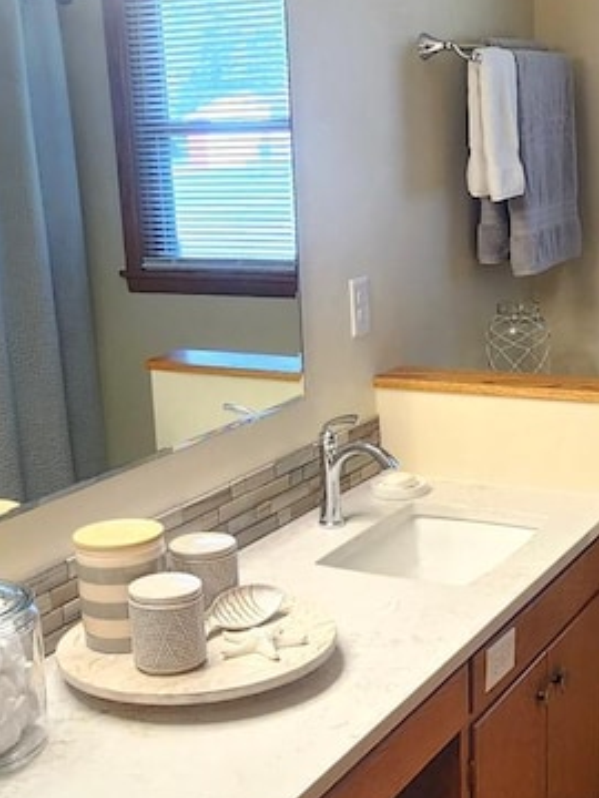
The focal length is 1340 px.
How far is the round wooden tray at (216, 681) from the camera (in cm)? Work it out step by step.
Endpoints: (58, 673), (340, 651)
Real size ≈ 36.2 cm
Size in the image = sqrt((340 - 58)^2 + (673 - 651)^2) = 283 px
Depth = focal length * real size / size in the image = 1340 * 36.2 / 283 = 171.4 cm
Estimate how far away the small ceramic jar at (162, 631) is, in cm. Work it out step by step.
Endpoints: (167, 570), (166, 678)
Real size ≈ 13.8 cm
Size in the image = sqrt((167 - 166)^2 + (678 - 570)^2) = 108 px
Depth = focal length * real size / size in the image = 1340 * 13.8 / 108 = 171.2 cm
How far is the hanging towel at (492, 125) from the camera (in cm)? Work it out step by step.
Endpoints: (496, 47), (495, 205)
Real size ≈ 34.8 cm
Size in the image = sqrt((496 - 495)^2 + (205 - 47)^2) = 158 px
Depth = focal length * real size / size in the image = 1340 * 34.8 / 158 = 295.1 cm
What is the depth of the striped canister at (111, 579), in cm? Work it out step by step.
Endpoints: (119, 518), (119, 654)
Real size ≈ 18.1 cm
Size in the image = 654 - 518 = 136 px
Depth = focal length * real size / size in the image = 1340 * 18.1 / 136 = 178.3 cm
